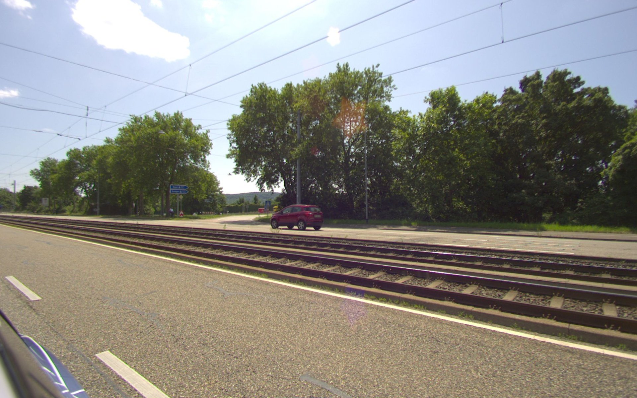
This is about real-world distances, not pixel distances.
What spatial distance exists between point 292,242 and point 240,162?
2899 centimetres

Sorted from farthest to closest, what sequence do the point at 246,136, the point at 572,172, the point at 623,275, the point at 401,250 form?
the point at 246,136 > the point at 572,172 > the point at 401,250 > the point at 623,275

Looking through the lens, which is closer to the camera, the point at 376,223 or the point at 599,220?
the point at 599,220

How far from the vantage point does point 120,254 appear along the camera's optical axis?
10403mm

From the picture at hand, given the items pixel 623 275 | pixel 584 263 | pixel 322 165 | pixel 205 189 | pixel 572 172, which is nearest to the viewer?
pixel 623 275

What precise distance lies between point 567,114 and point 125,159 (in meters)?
54.6

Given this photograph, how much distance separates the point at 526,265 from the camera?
28.2 feet

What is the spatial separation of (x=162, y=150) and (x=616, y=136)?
165 ft

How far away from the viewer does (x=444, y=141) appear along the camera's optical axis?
2518 centimetres

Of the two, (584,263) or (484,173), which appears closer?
(584,263)

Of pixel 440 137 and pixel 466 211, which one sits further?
pixel 466 211

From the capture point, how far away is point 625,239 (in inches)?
614

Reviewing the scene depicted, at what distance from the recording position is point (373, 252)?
11.4 m

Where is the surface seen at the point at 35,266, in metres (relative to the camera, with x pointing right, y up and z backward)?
(-7.05, -1.70, -8.37)

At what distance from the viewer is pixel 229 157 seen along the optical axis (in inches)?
1807

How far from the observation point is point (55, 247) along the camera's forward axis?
12718mm

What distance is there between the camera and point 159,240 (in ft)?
51.0

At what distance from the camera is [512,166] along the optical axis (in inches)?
1194

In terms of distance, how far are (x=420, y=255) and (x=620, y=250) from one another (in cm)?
745

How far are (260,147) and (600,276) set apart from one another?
36.1 meters

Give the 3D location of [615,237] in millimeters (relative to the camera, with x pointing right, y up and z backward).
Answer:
(14975, -1904, -16421)

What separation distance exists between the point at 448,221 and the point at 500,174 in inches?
221

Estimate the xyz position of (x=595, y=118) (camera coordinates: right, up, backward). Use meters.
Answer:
(19.51, 5.38, -22.95)
